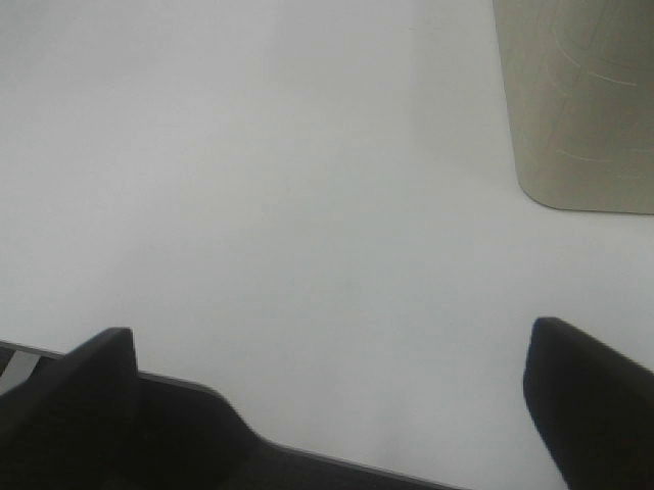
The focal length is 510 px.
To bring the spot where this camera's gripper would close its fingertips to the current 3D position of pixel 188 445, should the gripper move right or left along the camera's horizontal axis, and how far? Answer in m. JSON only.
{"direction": "left", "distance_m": 0.083}

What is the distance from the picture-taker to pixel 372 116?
0.472 m

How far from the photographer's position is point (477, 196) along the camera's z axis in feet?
1.371

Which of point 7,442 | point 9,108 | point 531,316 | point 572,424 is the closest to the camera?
point 7,442

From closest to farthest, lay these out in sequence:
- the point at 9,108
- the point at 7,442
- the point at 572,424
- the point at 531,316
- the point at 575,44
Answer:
1. the point at 7,442
2. the point at 572,424
3. the point at 575,44
4. the point at 531,316
5. the point at 9,108

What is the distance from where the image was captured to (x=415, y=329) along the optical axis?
1.155ft

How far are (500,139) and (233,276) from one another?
10.29 inches

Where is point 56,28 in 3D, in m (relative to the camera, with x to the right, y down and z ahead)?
(-0.290, -0.214, 0.554)

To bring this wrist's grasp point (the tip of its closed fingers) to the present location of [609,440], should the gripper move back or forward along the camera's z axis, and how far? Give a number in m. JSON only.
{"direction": "back", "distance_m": 0.030}

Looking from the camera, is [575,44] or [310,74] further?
[310,74]

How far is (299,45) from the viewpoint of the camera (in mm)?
534

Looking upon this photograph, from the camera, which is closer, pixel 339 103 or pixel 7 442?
pixel 7 442

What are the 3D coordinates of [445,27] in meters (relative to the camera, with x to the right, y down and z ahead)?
(0.126, -0.214, 0.549)

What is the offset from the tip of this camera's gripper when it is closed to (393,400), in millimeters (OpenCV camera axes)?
(42, 79, 205)

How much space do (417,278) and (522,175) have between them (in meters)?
0.123

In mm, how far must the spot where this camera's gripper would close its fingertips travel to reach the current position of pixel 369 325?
239

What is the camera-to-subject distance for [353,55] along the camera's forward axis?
523mm

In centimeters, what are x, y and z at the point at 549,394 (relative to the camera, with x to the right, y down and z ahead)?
(4.7, 3.6, 11.0)

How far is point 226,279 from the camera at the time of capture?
376 mm

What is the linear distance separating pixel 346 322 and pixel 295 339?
3.7 cm

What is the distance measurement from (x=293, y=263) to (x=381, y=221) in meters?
0.079

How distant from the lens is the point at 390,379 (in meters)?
0.333

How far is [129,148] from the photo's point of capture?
45.2cm

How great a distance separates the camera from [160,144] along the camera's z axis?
17.87 inches

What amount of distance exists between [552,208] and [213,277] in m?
0.270

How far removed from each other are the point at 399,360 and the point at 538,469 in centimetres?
10.0

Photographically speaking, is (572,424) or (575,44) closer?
(572,424)
